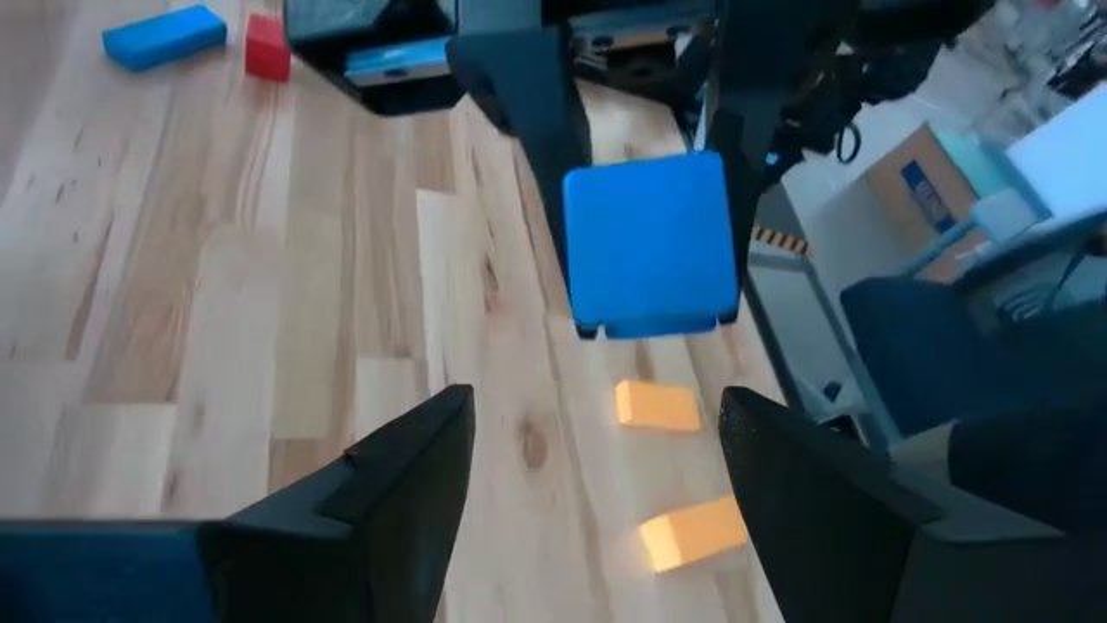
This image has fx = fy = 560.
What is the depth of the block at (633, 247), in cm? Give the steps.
Real span: about 3.1 cm
Opposite edges: (567, 254), (732, 237)
Span in pixels = sqrt((732 - 567)^2 + (254 - 237)^2) = 166 px
Depth = focal length * real span / span in pixels = 560 * 3.1 / 166 = 10.5 cm
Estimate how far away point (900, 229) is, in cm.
282.6
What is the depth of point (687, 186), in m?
0.10
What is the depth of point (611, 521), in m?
0.36
